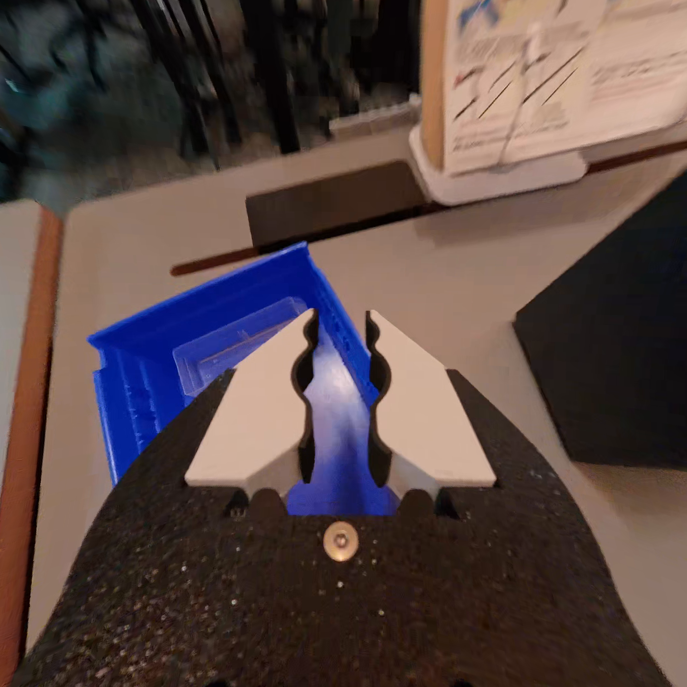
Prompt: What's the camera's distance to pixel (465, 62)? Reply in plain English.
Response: The photo places pixel (465, 62) at a depth of 25.0 centimeters.

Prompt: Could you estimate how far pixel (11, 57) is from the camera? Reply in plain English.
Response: Measured from the camera, pixel (11, 57) is 173.7 centimeters away.

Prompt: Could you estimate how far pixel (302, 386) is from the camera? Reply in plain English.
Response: The depth at pixel (302, 386) is 10.7 centimeters.

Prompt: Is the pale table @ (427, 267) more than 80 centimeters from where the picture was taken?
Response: Nope

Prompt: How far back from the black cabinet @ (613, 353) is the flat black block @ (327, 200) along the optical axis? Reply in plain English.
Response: The depth of the flat black block @ (327, 200) minus the depth of the black cabinet @ (613, 353) comes out to 20.4 centimeters.

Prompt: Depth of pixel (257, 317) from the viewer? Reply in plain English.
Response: From where the picture was taken, pixel (257, 317) is about 32.6 centimeters away.

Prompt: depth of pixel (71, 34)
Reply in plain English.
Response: Relative to the camera, pixel (71, 34) sits at a depth of 187.0 centimeters.

